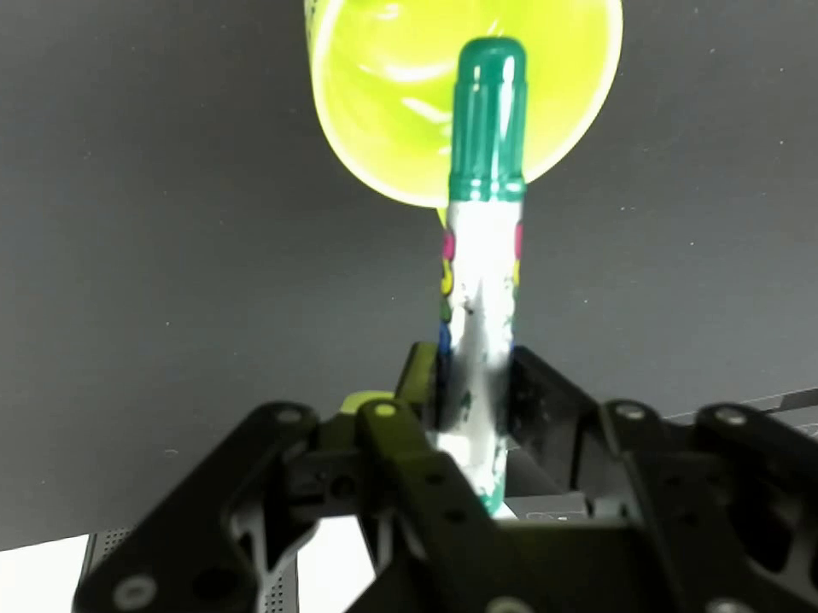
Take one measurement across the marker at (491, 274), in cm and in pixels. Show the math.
Real span ≈ 1.8 cm
Edge pixels: (443, 271), (518, 276)
Span in pixels = √((518 - 443)² + (276 - 271)²) = 75 px
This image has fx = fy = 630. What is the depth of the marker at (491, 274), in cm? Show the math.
Depth = focal length × real span / span in pixels = 630 × 1.8 / 75 = 15.1 cm
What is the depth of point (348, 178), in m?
0.301
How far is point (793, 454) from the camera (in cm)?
10.9
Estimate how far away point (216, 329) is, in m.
0.356
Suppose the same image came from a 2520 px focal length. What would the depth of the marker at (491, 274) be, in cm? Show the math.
Depth = focal length × real span / span in pixels = 2520 × 1.8 / 75 = 60.5 cm
